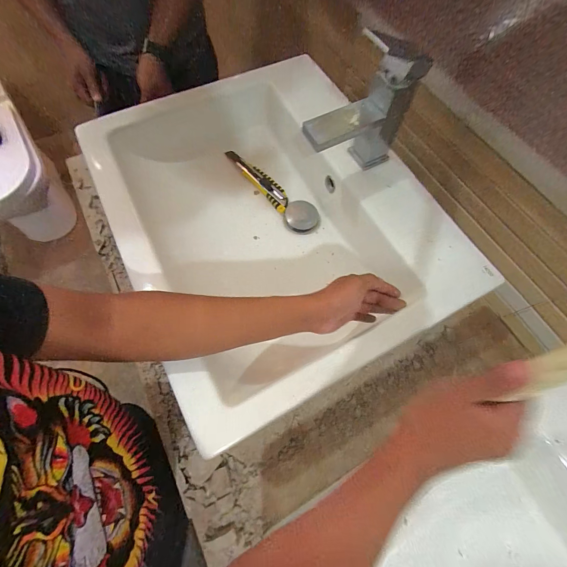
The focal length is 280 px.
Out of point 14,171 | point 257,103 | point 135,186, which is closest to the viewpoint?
point 135,186

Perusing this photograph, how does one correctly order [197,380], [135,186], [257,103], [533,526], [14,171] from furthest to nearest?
[14,171]
[257,103]
[135,186]
[533,526]
[197,380]

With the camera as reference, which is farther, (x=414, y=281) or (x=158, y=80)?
(x=158, y=80)

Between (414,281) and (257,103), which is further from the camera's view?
(257,103)

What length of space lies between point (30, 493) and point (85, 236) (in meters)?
1.710

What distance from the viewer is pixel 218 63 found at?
0.575 metres

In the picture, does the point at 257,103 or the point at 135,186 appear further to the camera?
the point at 257,103

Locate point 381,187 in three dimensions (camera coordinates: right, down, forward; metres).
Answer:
(0.161, -0.158, 0.469)

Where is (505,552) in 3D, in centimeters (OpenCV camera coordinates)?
(29.4, 35.6, 37.6)

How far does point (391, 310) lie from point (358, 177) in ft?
0.758

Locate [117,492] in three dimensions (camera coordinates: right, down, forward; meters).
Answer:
(-0.169, 0.214, 0.290)

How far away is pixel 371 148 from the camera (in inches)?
18.33

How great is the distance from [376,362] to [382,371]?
18 millimetres

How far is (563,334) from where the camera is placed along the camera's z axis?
1.521ft

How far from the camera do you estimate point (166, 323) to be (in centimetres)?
30.3

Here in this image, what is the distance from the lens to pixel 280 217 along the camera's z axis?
554 mm

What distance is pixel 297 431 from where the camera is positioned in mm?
457

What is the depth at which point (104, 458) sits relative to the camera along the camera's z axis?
29.8 cm

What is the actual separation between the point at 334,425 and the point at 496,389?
12.06 inches

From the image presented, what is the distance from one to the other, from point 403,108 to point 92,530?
0.597m

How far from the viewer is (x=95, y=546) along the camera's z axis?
9.11 inches

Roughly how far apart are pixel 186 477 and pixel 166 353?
0.248 meters

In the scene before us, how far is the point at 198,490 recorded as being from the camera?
427 mm
